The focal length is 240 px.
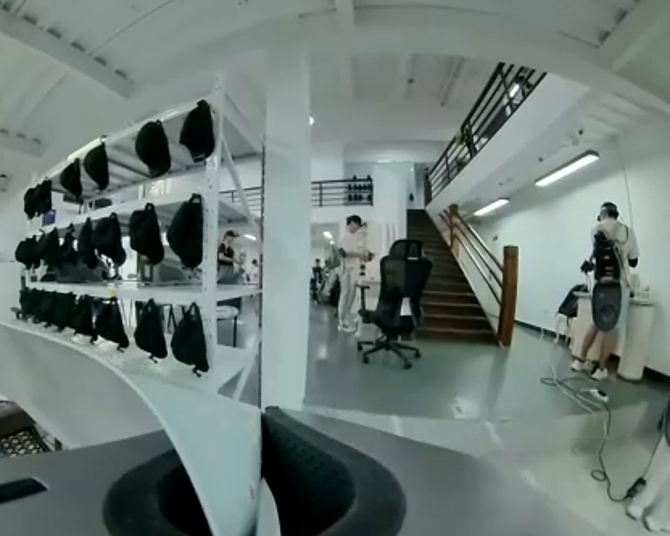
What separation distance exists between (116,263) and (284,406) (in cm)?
117.9

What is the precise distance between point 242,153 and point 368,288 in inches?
64.77

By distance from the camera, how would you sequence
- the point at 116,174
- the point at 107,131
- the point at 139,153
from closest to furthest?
the point at 139,153 → the point at 116,174 → the point at 107,131

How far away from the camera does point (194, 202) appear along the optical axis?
813 millimetres

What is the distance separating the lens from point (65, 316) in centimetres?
79.9

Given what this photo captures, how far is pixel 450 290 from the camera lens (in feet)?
12.52

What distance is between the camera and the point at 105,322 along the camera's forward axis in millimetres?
768

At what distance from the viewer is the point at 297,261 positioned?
1273mm

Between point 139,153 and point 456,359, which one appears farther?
point 456,359

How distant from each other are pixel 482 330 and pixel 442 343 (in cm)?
73.6

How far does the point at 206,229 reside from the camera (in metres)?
0.81

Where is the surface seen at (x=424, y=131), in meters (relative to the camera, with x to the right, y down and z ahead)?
(2.397, -3.471, 6.017)

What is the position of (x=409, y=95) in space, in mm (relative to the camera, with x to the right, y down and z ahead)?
(2117, -4419, 5851)

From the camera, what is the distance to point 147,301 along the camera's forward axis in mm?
822

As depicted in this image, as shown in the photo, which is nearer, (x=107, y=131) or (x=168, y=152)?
(x=168, y=152)

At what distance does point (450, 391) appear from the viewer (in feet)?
5.62

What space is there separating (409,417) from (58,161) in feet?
14.58

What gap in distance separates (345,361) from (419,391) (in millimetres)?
748

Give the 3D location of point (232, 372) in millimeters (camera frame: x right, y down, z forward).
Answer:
(-487, 520, 1059)

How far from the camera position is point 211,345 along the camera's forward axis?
2.601ft

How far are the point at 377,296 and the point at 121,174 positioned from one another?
2.48 meters

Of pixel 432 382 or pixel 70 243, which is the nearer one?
pixel 70 243

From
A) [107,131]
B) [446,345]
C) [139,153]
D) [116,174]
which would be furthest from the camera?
[446,345]
